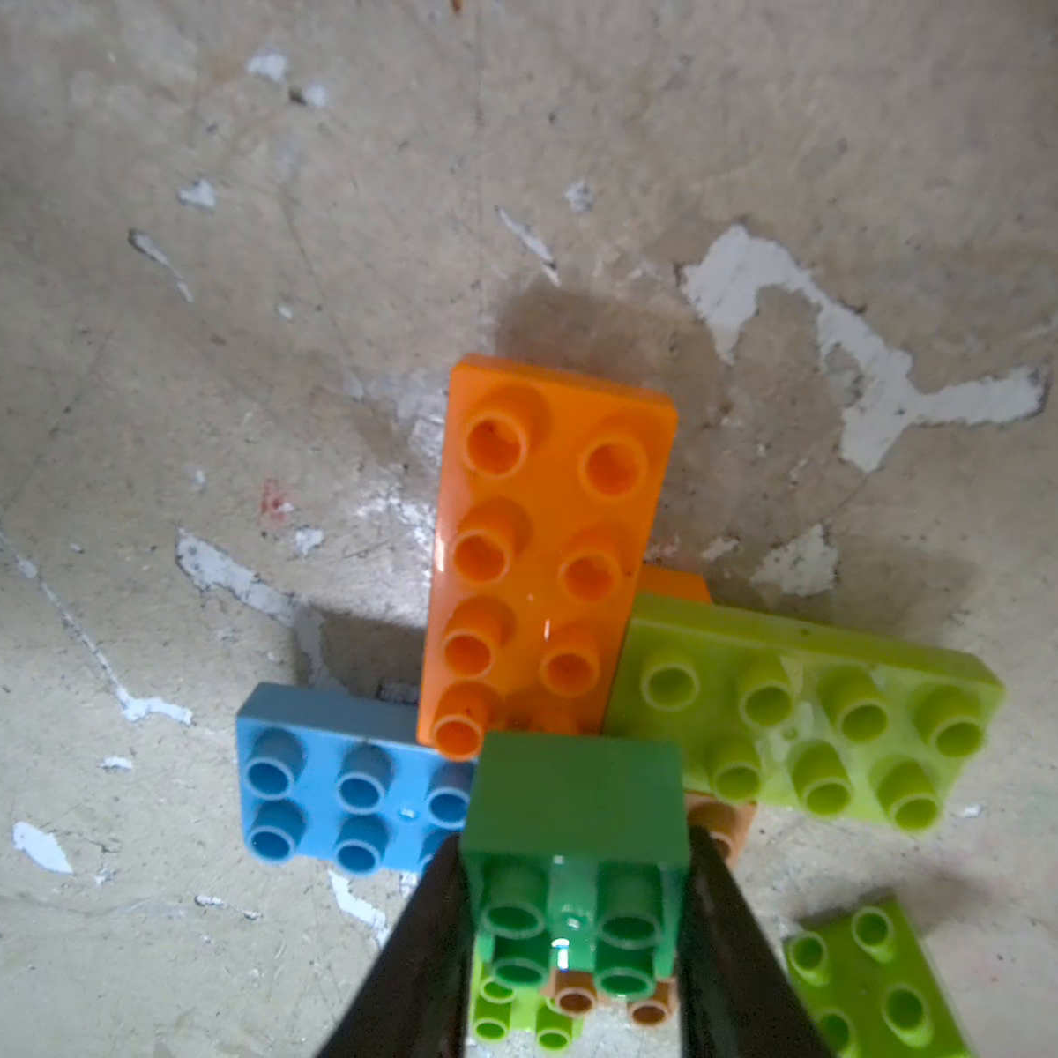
<question>Verify: width of the lime brick @ (830, 721) > 0.063 metres?</question>
<answer>no</answer>
<question>Range to the lime brick @ (830, 721)? No need to be exact. Answer in a sentence.</question>
<answer>I'd estimate 0.10 metres.</answer>
<question>At what distance from the camera does the orange brick @ (554, 465) appear? No need to be exact. Tell me briefly.</question>
<answer>0.09 metres or so.</answer>
<question>Please, the length of the lime brick @ (830, 721)? No need to be exact. Tell me briefly.</question>
<answer>Around 0.06 metres, longest side.</answer>
